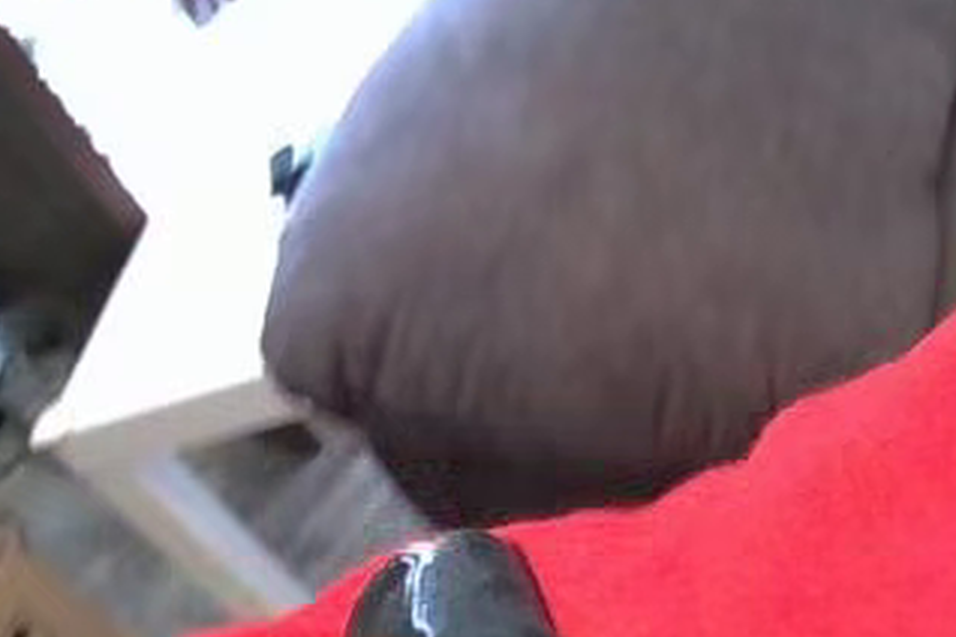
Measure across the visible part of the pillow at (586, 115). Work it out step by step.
Actual span ≈ 25.2 cm
Edges: (368, 79), (937, 173)
Span in pixels = √((937 - 368)² + (173 - 79)²) = 577 px
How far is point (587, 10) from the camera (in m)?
0.52
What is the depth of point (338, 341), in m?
0.49
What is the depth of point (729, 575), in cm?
7.3
